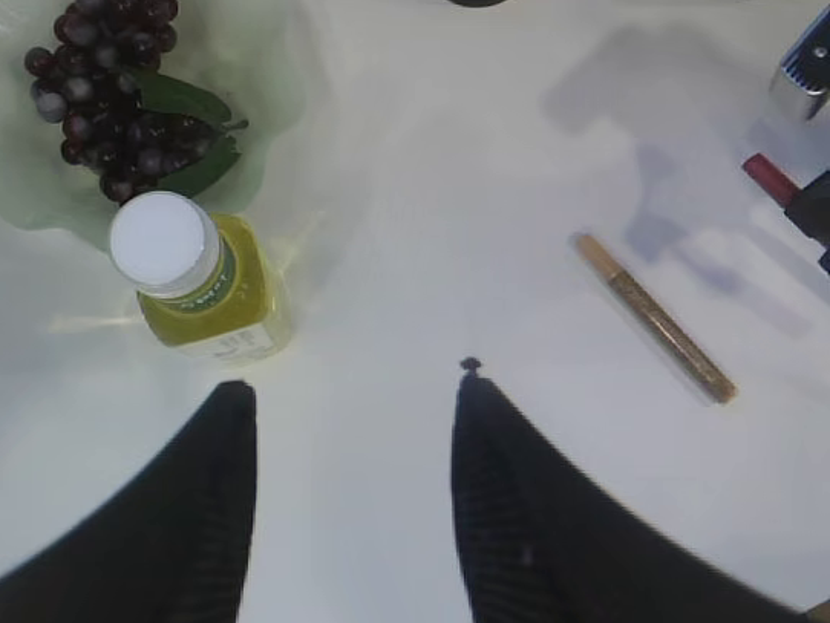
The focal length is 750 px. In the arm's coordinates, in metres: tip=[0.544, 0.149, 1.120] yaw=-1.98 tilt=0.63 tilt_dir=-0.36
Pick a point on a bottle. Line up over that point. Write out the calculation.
Bottle: at (196, 277)
Spot straight below the gripper: (364, 437)
Gap right in the picture ≈ -0.067 m
Gap up in the picture ≈ 0.061 m
Picture right, in the arm's axes = (cos(yaw), sin(yaw)) = (cos(-1.98), sin(-1.98)) = (-0.398, -0.917)
Picture up, in the arm's axes = (-sin(yaw), cos(yaw)) = (0.917, -0.398)
Move = gap right * picture right + gap up * picture up = -0.067 * (-0.398, -0.917) + 0.061 * (0.917, -0.398) = (0.083, 0.037) m
New position = tip + move = (0.544, 0.149) + (0.083, 0.037) = (0.627, 0.186) m
Length of the move = sqrt(0.083^2 + 0.037^2) = 0.091 m
Lined up before moving (within 0.02 m)? 0.091 >= 0.02, so no
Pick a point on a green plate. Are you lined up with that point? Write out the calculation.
Green plate: at (5, 161)
Spot straight below the gripper: (364, 437)
Gap right in the picture ≈ -0.226 m
Gap up in the picture ≈ 0.166 m
Picture right, in the arm's axes = (cos(yaw), sin(yaw)) = (cos(-1.98), sin(-1.98)) = (-0.398, -0.917)
Picture up, in the arm's axes = (-sin(yaw), cos(yaw)) = (0.917, -0.398)
Move = gap right * picture right + gap up * picture up = -0.226 * (-0.398, -0.917) + 0.166 * (0.917, -0.398) = (0.242, 0.141) m
New position = tip + move = (0.544, 0.149) + (0.242, 0.141) = (0.786, 0.290) m
Length of the move = sqrt(0.242^2 + 0.141^2) = 0.280 m
Lined up (within 0.02 m)? 0.280 >= 0.02, so no
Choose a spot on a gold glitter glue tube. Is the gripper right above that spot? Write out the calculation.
Gold glitter glue tube: at (654, 319)
Spot straight below the gripper: (364, 437)
Gap right in the picture ≈ 0.180 m
Gap up in the picture ≈ 0.074 m
Picture right, in the arm's axes = (cos(yaw), sin(yaw)) = (cos(-1.98), sin(-1.98)) = (-0.398, -0.917)
Picture up, in the arm's axes = (-sin(yaw), cos(yaw)) = (0.917, -0.398)
Move = gap right * picture right + gap up * picture up = 0.180 * (-0.398, -0.917) + 0.074 * (0.917, -0.398) = (-0.004, -0.195) m
New position = tip + move = (0.544, 0.149) + (-0.004, -0.195) = (0.540, -0.046) m
Length of the move = sqrt((-0.004)^2 + (-0.195)^2) = 0.195 m
Lined up (within 0.02 m)? 0.195 >= 0.02, so no
